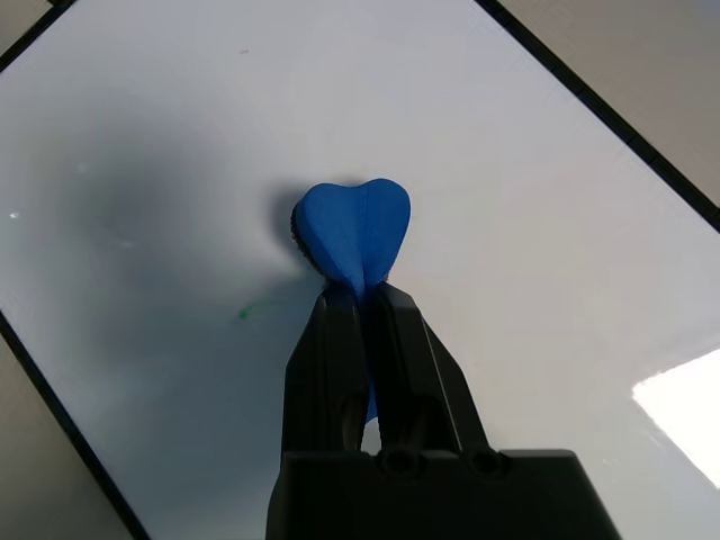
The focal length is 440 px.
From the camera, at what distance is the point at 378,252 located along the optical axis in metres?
0.14

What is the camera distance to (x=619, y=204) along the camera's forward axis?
0.17 m

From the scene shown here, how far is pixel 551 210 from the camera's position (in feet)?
0.57

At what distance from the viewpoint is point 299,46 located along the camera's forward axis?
189 millimetres

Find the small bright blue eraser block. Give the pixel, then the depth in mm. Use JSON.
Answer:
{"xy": [352, 233], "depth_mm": 137}

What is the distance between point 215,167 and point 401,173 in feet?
0.26

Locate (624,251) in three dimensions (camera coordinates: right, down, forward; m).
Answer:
(0.105, -0.007, 0.170)

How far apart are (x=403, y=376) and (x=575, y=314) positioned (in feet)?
0.36

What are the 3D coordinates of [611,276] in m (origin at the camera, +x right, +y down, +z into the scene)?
(0.100, 0.003, 0.171)

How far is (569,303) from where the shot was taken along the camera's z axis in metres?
0.17

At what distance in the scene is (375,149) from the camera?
0.602 ft

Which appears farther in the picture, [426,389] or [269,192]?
[269,192]

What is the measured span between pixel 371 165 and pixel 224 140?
0.07m

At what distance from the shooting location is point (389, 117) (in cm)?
18.3

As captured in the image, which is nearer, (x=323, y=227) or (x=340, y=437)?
(x=340, y=437)

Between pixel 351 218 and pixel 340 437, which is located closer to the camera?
pixel 340 437

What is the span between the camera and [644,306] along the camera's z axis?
0.17 meters

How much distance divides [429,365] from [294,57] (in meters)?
0.15
